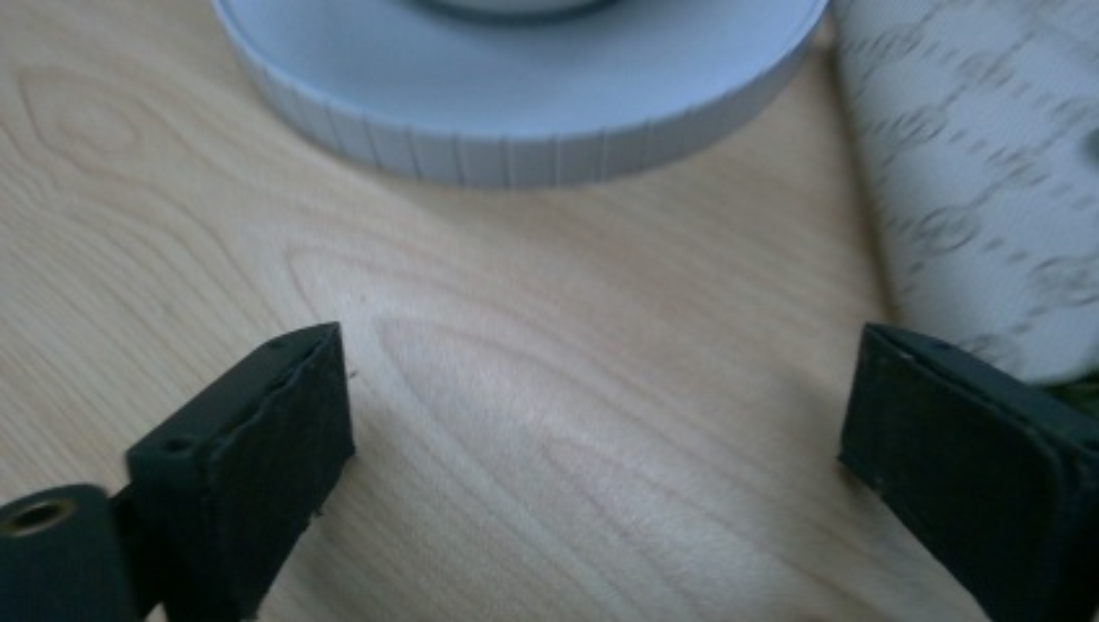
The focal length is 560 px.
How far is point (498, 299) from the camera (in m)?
0.11
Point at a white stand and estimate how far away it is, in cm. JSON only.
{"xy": [519, 97], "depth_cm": 12.2}
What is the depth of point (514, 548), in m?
0.09
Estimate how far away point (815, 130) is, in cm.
13.5
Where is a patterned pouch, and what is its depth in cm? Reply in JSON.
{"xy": [986, 182], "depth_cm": 9.7}
